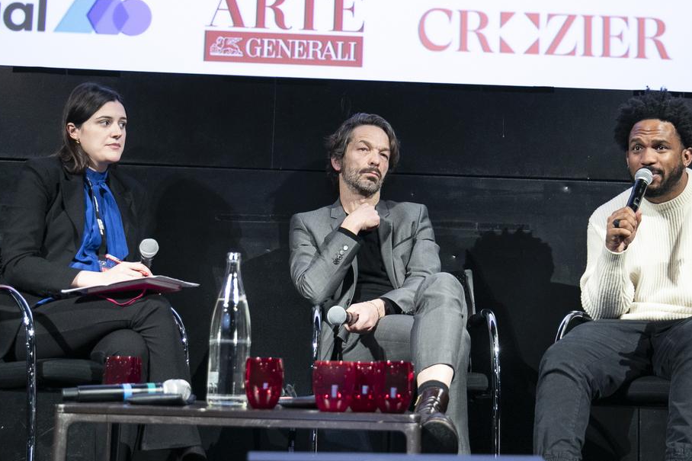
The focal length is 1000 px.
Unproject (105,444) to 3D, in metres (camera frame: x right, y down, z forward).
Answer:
(-0.57, 0.51, 2.37)

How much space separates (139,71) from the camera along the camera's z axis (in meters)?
3.44

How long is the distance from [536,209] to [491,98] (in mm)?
417

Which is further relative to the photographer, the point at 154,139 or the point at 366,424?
the point at 154,139

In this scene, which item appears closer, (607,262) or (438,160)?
(607,262)

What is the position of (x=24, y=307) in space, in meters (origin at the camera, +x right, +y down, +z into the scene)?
(-0.84, 0.20, 2.64)

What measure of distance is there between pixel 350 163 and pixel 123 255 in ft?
2.53

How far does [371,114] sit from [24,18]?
122 centimetres

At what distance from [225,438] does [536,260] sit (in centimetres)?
121

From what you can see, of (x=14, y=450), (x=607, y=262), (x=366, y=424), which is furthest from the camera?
(x=14, y=450)

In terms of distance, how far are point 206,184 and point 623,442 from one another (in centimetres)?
167

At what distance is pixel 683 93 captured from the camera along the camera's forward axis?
3.43 metres

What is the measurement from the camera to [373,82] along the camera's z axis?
348 cm

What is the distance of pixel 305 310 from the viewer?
3432mm

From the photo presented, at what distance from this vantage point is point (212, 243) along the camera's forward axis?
344cm

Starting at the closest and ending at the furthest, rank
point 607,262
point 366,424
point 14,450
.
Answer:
1. point 366,424
2. point 607,262
3. point 14,450

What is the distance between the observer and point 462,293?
2763 millimetres

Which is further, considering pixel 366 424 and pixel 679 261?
pixel 679 261

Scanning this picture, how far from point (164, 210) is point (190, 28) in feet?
2.06

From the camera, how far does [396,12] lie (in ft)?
11.3

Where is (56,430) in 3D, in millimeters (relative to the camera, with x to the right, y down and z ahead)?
(-507, 349, 1760)

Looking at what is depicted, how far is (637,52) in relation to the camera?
135 inches

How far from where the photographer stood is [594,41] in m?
3.44
